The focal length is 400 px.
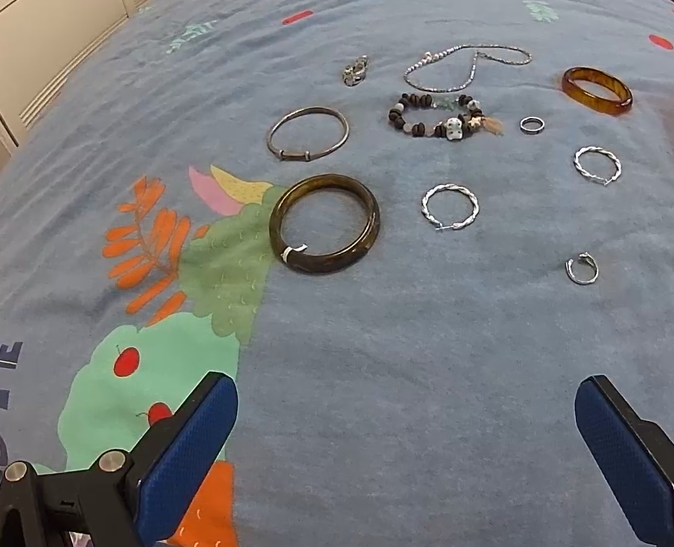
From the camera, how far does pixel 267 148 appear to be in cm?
32.1

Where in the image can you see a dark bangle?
(325,223)

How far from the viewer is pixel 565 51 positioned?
35.5 cm

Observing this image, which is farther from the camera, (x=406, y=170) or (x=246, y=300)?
(x=406, y=170)

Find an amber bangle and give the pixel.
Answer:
[597, 91]

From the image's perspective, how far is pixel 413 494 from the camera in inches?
6.82

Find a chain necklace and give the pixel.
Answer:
[462,68]

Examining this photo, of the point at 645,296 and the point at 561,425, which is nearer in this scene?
the point at 561,425

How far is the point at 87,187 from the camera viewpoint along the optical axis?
35.0 centimetres

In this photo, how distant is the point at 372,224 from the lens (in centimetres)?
25.7

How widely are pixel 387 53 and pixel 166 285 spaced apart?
1.040 ft

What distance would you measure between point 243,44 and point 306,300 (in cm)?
38.4

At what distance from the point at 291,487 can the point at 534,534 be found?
12.5 centimetres

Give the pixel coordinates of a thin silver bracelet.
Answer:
(307, 133)

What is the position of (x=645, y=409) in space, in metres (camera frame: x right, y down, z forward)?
(0.167, 0.079, 0.164)

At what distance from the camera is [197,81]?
0.410 metres

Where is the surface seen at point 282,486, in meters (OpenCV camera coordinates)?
(-0.032, 0.110, 0.187)

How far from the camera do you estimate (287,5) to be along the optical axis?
51.3 centimetres

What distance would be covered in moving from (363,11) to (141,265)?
42.8 centimetres

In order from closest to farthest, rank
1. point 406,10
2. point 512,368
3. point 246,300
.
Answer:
point 512,368
point 246,300
point 406,10

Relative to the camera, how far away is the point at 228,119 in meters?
0.353

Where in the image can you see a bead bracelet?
(439, 117)
